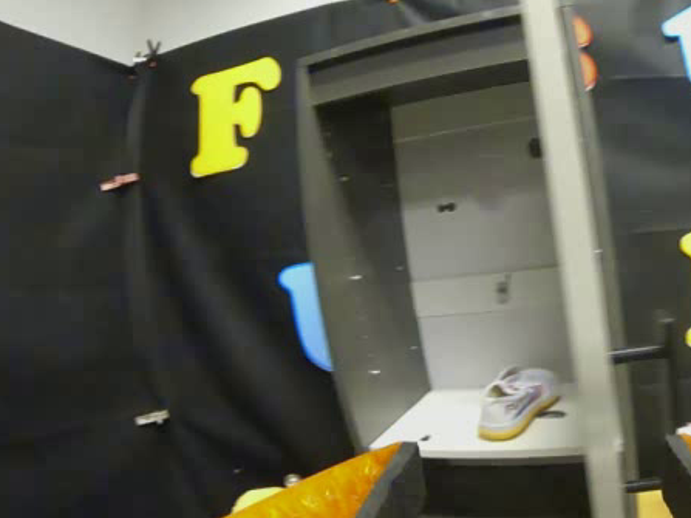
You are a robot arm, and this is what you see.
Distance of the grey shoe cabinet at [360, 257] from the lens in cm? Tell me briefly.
78.1 centimetres.
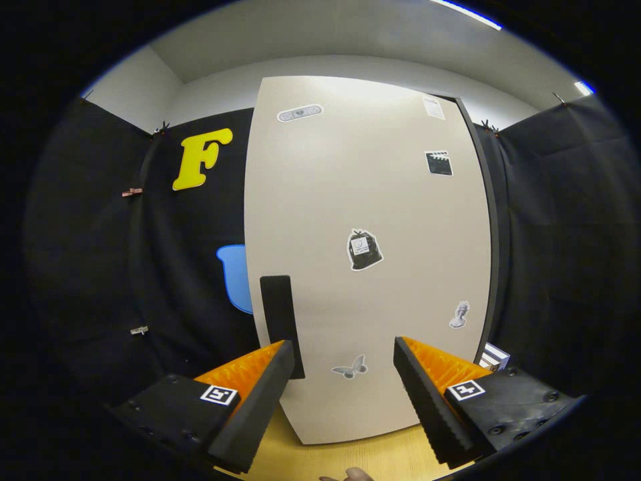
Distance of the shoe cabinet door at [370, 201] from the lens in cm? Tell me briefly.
23.9 centimetres.
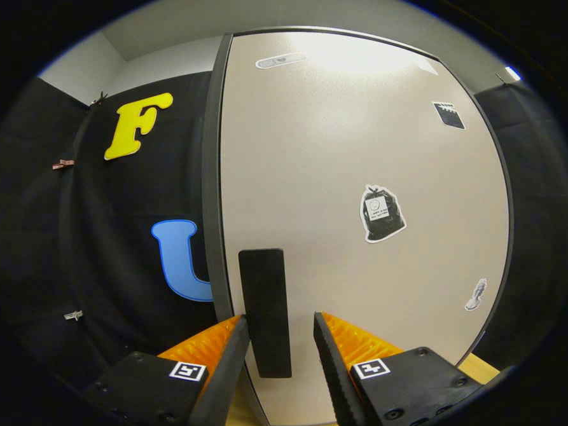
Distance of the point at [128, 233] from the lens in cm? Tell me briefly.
54.8 centimetres.
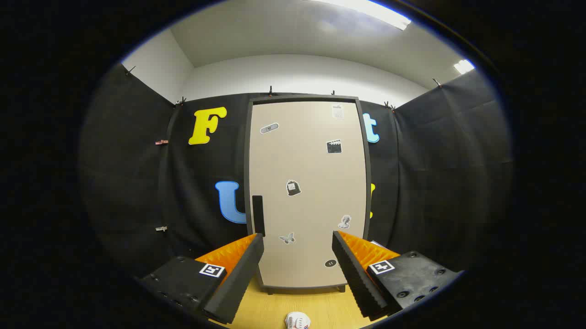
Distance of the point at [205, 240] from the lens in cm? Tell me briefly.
76.5 centimetres.
